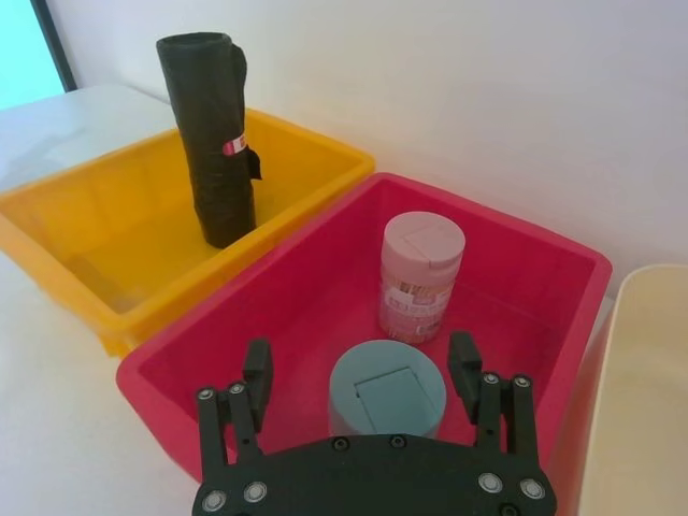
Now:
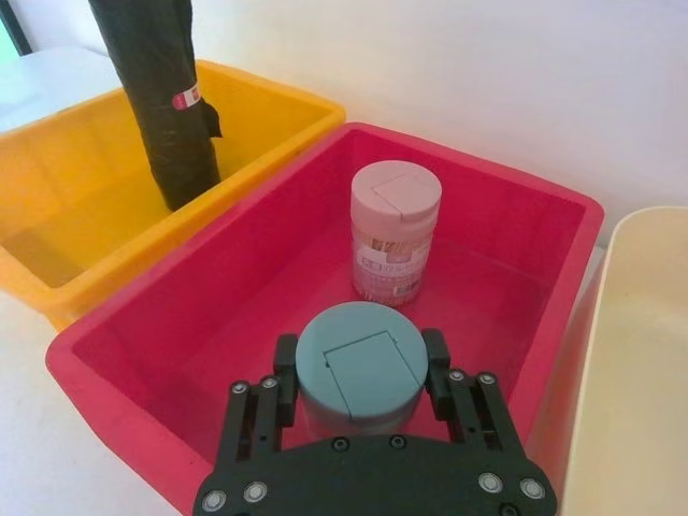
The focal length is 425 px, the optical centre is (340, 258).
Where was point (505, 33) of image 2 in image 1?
[524, 101]
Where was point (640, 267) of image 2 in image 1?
[647, 319]
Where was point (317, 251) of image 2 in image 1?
[344, 288]
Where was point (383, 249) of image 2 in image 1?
[410, 292]
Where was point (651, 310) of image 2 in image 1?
[658, 359]
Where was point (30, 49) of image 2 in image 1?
[77, 85]
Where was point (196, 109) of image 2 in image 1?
[242, 155]
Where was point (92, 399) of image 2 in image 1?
[157, 416]
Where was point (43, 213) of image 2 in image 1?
[93, 241]
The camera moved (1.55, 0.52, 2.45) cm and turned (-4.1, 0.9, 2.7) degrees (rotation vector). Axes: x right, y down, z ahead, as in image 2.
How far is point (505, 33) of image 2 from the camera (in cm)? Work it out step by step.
Same point in image 1: (524, 101)
Lens distortion: small
With the camera's turn undone = (524, 101) rotated by (4.1, -0.9, -2.7) degrees = (513, 58)
Parallax in y = 58 - 33 = 25 px
Pixels from centre = 58 - 258 = -200 px
Depth = (focal length * move down - pixels from centre * move ahead) / parallax = (425 * 0.52 - (-200) * 2.45) / 25 = (221 - (-490)) / 25 = 711 / 25 = 28.4 cm
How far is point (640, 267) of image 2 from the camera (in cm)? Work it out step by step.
Same point in image 1: (647, 319)
Lens distortion: small
With the camera's turn undone = (647, 319) rotated by (4.1, -0.9, -2.7) degrees = (637, 274)
Parallax in y = 274 - 267 = 7 px, too small to triangulate
Estimated depth: about 25.3 cm
